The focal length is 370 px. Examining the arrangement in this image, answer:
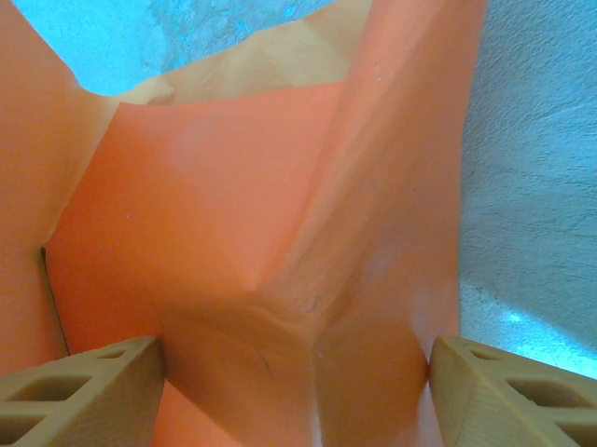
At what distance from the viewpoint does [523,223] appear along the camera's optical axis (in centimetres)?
9.5

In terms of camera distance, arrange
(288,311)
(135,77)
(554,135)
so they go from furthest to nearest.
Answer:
1. (135,77)
2. (554,135)
3. (288,311)

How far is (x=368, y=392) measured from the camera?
0.271 ft

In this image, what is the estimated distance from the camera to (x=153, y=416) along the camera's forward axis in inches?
3.45

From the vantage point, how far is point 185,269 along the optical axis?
0.264ft

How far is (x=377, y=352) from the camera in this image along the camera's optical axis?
8.3cm

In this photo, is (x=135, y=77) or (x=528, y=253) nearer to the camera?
(x=528, y=253)

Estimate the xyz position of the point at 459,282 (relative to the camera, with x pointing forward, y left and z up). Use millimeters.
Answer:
(111, -49, -19)

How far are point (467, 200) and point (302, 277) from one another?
0.061 meters

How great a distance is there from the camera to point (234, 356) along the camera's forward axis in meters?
0.077

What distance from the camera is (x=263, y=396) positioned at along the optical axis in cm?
7.6

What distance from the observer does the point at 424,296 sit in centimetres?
9.7

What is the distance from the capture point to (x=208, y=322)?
0.078 meters

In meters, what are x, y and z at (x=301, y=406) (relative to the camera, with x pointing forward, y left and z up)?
(0.071, -0.001, -0.036)

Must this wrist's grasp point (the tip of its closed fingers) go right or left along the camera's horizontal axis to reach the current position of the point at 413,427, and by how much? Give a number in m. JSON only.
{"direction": "right", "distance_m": 0.031}

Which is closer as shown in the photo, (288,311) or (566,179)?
(288,311)

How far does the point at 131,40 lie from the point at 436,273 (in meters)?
0.196

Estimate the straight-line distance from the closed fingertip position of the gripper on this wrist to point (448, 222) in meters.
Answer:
0.054

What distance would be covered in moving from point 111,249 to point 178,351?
1.33 inches

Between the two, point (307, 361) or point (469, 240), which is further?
point (469, 240)

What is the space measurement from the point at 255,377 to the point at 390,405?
1.46 inches

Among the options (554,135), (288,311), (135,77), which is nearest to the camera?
(288,311)

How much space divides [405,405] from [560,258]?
0.054 metres

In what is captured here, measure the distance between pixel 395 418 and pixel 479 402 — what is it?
0.028 m

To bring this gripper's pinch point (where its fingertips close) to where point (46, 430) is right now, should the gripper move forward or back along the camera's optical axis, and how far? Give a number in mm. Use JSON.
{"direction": "back", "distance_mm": 39}

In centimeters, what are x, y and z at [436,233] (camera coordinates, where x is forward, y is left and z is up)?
(9.8, -3.7, -0.3)

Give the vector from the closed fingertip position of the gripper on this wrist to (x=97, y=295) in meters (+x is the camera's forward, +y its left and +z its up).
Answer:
(0.013, 0.059, 0.012)
